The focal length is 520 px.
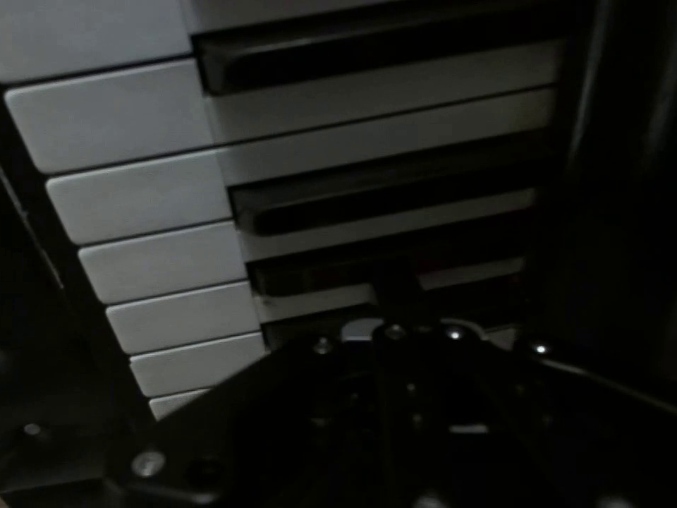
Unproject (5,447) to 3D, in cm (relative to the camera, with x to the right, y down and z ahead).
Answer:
(-39.5, 23.0, 58.5)

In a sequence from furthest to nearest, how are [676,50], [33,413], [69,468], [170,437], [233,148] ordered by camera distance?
1. [69,468]
2. [33,413]
3. [233,148]
4. [676,50]
5. [170,437]

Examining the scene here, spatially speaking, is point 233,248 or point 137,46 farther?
point 233,248

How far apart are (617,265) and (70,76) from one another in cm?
15.5

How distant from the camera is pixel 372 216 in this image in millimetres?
154

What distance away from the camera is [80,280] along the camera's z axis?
6.31 inches

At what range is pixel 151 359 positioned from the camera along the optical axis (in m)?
0.178

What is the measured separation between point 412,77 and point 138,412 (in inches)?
6.15

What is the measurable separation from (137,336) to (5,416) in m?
0.519

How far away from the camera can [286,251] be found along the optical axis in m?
0.164

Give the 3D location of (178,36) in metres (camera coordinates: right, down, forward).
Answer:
(-0.039, -0.053, 0.124)

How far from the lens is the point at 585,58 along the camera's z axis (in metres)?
0.140

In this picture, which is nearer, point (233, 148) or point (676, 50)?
point (676, 50)

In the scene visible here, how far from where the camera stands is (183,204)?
148mm

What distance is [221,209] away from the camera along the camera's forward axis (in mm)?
152

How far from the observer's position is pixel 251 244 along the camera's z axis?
160 mm

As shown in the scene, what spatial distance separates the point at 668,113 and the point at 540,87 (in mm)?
35

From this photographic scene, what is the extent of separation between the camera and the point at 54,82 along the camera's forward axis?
4.89 inches

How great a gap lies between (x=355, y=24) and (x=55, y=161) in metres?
0.086

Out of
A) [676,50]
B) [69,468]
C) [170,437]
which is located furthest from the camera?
[69,468]

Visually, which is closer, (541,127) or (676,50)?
(676,50)

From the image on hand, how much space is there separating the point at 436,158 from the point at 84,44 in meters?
0.098

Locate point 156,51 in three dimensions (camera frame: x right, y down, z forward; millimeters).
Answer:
(-45, -50, 124)
